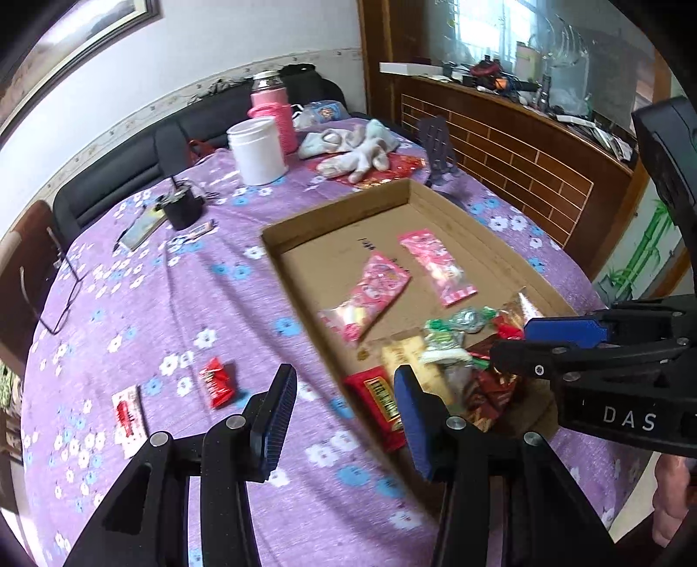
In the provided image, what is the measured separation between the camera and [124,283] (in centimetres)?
30.4

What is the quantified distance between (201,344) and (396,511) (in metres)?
0.226

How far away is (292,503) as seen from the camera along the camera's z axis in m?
0.149

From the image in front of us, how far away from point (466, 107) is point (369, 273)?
3.028 ft

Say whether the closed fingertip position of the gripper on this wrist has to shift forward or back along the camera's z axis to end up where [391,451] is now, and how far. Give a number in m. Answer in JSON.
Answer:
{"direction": "forward", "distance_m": 0.025}

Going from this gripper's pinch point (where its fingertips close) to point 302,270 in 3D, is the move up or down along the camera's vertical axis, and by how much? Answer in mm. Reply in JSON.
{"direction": "up", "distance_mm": 66}

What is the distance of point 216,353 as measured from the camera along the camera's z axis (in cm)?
23.0

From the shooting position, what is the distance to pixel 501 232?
0.954 ft

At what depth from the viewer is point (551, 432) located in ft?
0.489

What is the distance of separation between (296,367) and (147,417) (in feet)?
0.538

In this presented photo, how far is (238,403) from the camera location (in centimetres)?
20.0

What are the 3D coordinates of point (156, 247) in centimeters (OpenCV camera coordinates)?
(-30.3, -8.6, 34.7)

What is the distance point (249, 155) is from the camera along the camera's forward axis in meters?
0.362

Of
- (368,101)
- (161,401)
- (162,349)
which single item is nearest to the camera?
(161,401)

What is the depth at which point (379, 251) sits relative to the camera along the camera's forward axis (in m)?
0.284

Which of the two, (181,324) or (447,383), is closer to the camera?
(447,383)

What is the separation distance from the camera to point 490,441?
0.221 feet

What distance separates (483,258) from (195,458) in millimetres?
299

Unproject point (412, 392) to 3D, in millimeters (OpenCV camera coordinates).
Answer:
(26, 35, 96)

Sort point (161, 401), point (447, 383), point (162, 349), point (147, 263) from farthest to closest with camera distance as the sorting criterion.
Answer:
point (147, 263) → point (162, 349) → point (161, 401) → point (447, 383)

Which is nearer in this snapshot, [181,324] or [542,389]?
[542,389]

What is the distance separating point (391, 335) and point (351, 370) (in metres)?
0.046

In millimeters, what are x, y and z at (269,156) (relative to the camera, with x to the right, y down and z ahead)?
(-121, -233, 377)

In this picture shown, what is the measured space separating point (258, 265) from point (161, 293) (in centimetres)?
13.6

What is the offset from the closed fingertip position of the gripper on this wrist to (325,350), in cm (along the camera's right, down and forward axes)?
(-1.6, 0.6, 8.4)

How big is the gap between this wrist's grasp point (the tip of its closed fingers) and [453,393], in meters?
0.088

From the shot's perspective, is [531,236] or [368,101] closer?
[531,236]
